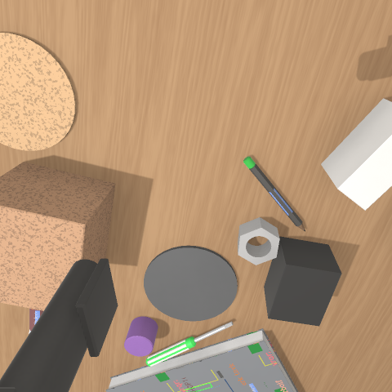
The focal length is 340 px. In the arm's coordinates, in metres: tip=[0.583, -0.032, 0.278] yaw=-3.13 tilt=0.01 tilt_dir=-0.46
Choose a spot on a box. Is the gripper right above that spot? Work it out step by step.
Box: pixel (379, 152)
Spot straight below the gripper: (241, 110)
Error right in the image ≈ 0.102 m
Error up in the image ≈ -0.020 m
Image right, in the arm's axes = (cos(yaw), sin(yaw)) = (cos(-3.13), sin(-3.13)) = (-1.000, -0.012)
Image up, in the arm's axes = (-sin(yaw), cos(yaw)) = (0.012, -1.000)
Move = error right × image right + error up × image up = 0.102 × (-1.000, -0.012) + (-0.020) × (0.012, -1.000) = (-0.102, 0.019) m
Target = tip + move = (0.583, -0.032) + (-0.102, 0.019) = (0.481, -0.013) m
Length of the move = √((-0.102)² + 0.019²) = 0.104 m
Lined up (within 0.02 m)? 0.104 ≥ 0.02, so no
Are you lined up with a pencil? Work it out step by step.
Pencil: pixel (274, 192)
Spot straight below the gripper: (241, 110)
Error right in the image ≈ 0.031 m
Error up in the image ≈ -0.075 m
Image right, in the arm's axes = (cos(yaw), sin(yaw)) = (cos(-3.13), sin(-3.13)) = (-1.000, -0.012)
Image up, in the arm's axes = (-sin(yaw), cos(yaw)) = (0.012, -1.000)
Move = error right × image right + error up × image up = 0.031 × (-1.000, -0.012) + (-0.075) × (0.012, -1.000) = (-0.032, 0.075) m
Target = tip + move = (0.583, -0.032) + (-0.032, 0.075) = (0.551, 0.043) m
Length of the move = √((-0.032)² + 0.075²) = 0.082 m
Lined up (within 0.02 m)? 0.082 ≥ 0.02, so no
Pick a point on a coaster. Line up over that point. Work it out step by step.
Coaster: pixel (18, 91)
Spot straight below the gripper: (241, 110)
Error right in the image ≈ -0.187 m
Error up in the image ≈ 0.019 m
Image right, in the arm's axes = (cos(yaw), sin(yaw)) = (cos(-3.13), sin(-3.13)) = (-1.000, -0.012)
Image up, in the arm's axes = (-sin(yaw), cos(yaw)) = (0.012, -1.000)
Move = error right × image right + error up × image up = -0.187 × (-1.000, -0.012) + 0.019 × (0.012, -1.000) = (0.187, -0.017) m
Target = tip + move = (0.583, -0.032) + (0.187, -0.017) = (0.770, -0.049) m
Length of the move = √(0.187² + (-0.017)²) = 0.188 m
Lined up before moving (within 0.02 m)? 0.188 ≥ 0.02, so no
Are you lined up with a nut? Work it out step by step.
Nut: pixel (260, 250)
Spot straight below the gripper: (241, 110)
Error right in the image ≈ 0.020 m
Error up in the image ≈ -0.140 m
Image right, in the arm's axes = (cos(yaw), sin(yaw)) = (cos(-3.13), sin(-3.13)) = (-1.000, -0.012)
Image up, in the arm's axes = (-sin(yaw), cos(yaw)) = (0.012, -1.000)
Move = error right × image right + error up × image up = 0.020 × (-1.000, -0.012) + (-0.140) × (0.012, -1.000) = (-0.022, 0.140) m
Target = tip + move = (0.583, -0.032) + (-0.022, 0.140) = (0.561, 0.108) m
Length of the move = √((-0.022)² + 0.140²) = 0.142 m
Lined up (within 0.02 m)? 0.142 ≥ 0.02, so no
